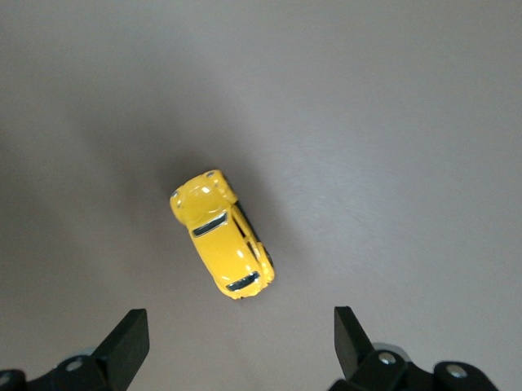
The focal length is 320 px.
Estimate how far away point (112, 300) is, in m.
0.261
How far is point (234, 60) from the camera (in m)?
0.242
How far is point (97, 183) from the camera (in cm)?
25.0
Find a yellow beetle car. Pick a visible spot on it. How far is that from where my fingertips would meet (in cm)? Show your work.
Where the fingertips would meet: pixel (242, 311), depth ≈ 16.4 cm
Yellow beetle car: pixel (205, 205), depth ≈ 22.1 cm
Forward = object depth − fingertip depth = 22.1 − 16.4 = 5.7 cm
Right of the fingertips ≈ -2.9 cm
Down from the fingertips ≈ -5.4 cm
Total distance = √(forward² + right² + down²) = √(5.7² + (-2.9)² + (-5.4)²) = 8.4 cm
